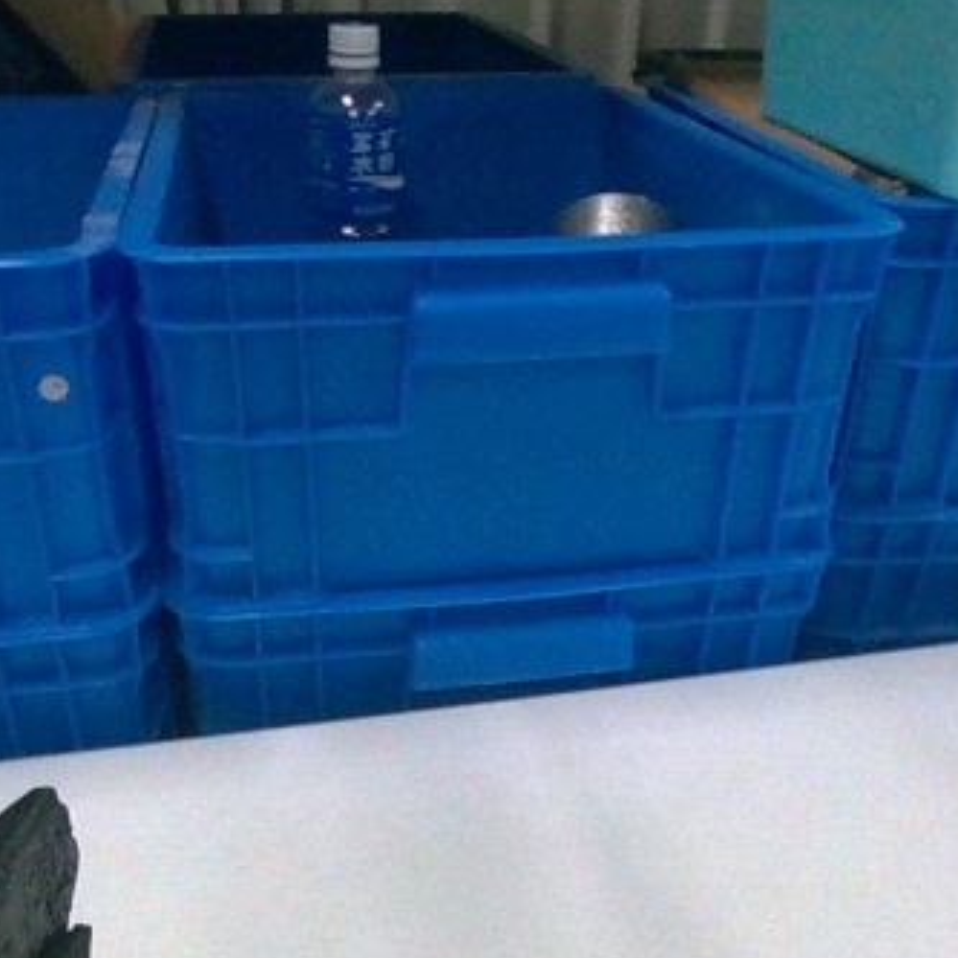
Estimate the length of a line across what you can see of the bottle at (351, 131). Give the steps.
Actual span: about 5.2 cm
Opposite edges: (311, 134), (394, 128)
Apparent span = sqrt((394 - 311)^2 + (134 - 128)^2) = 83 px
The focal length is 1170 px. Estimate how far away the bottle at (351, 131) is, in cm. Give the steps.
Distance = focal length * actual span / apparent span = 1170 * 5.2 / 83 = 73.3 cm
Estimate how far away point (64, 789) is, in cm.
48.0
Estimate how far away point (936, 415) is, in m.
0.566
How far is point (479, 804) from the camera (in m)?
0.476
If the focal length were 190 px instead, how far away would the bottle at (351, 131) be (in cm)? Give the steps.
Distance = focal length * actual span / apparent span = 190 * 5.2 / 83 = 11.9 cm
